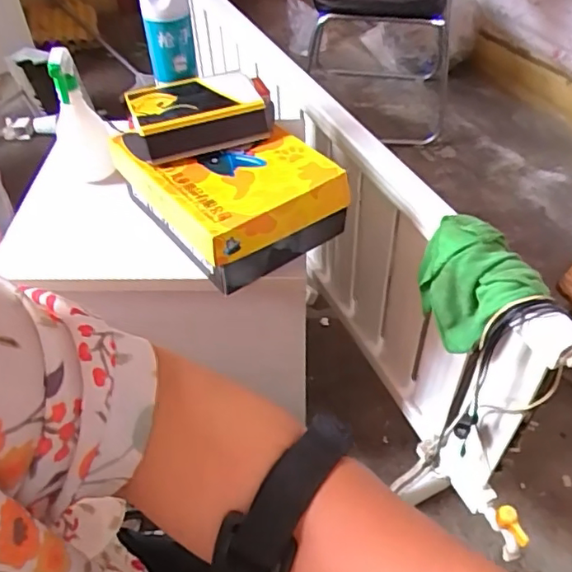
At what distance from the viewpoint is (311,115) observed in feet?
3.289

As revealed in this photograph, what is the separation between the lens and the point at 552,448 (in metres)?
1.136

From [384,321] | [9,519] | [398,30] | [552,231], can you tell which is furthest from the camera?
[398,30]

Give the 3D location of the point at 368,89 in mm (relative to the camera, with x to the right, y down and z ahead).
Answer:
(312, -741, 2154)

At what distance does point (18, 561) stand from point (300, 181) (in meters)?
0.549

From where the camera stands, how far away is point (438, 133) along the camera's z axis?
191.4 centimetres

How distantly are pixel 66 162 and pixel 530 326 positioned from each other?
0.689m

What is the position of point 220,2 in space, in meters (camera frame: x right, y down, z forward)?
(-0.140, -0.606, 1.219)

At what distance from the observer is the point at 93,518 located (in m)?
0.348

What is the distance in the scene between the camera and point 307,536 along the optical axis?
0.803 feet

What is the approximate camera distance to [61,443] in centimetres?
25.4

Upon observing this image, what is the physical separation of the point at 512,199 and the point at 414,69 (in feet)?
2.545

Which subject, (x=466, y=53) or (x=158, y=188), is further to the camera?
(x=466, y=53)

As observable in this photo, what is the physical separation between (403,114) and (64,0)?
1312 mm

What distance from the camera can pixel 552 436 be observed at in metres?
1.159

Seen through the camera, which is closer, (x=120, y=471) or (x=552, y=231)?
(x=120, y=471)

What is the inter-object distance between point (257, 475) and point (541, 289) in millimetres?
514

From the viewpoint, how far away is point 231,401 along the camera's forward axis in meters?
0.281

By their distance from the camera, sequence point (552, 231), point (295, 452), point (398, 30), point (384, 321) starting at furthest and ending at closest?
point (398, 30) → point (552, 231) → point (384, 321) → point (295, 452)

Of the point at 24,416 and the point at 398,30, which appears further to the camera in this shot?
the point at 398,30

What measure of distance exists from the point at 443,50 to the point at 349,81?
360 mm

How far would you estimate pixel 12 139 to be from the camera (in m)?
1.862

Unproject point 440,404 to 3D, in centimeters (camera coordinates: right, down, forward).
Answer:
(26.4, 20.2, 97.5)
